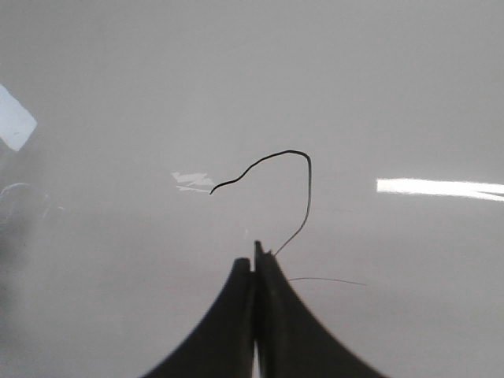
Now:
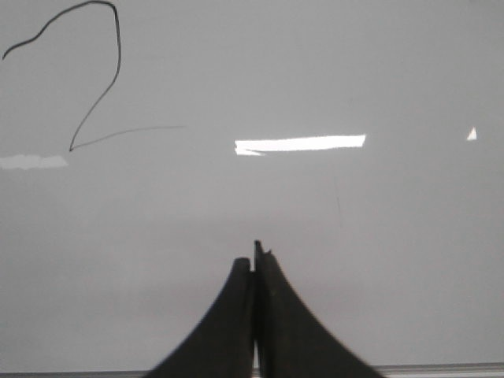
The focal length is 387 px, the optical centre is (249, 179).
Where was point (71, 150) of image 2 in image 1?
hidden
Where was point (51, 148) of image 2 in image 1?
hidden
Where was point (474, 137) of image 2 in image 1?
out of view
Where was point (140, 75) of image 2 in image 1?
[327, 225]
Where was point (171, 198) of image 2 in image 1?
hidden
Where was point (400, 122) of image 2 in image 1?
out of view
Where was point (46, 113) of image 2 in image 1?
[240, 246]
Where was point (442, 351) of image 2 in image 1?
out of view
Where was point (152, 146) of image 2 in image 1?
[331, 296]
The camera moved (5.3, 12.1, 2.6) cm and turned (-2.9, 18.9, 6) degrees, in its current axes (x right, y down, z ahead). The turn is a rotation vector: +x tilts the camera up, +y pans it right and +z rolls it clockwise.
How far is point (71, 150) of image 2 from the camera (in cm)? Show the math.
In image 1: hidden, so can't triangulate
Depth by eye: about 36.5 cm
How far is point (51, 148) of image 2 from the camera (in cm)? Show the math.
In image 1: hidden, so can't triangulate
Depth by eye: about 36.6 cm
